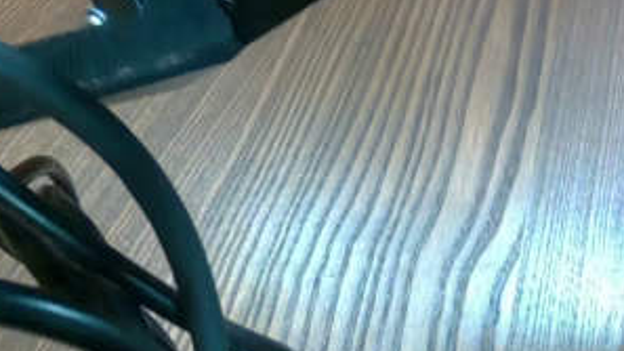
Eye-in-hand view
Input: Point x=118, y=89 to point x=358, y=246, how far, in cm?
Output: 22cm
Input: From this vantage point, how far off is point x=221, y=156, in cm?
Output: 33cm
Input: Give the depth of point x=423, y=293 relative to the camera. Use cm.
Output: 31cm
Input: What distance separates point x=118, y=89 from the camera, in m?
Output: 0.11m
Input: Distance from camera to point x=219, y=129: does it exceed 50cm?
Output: no
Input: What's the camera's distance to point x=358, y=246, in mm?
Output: 320mm
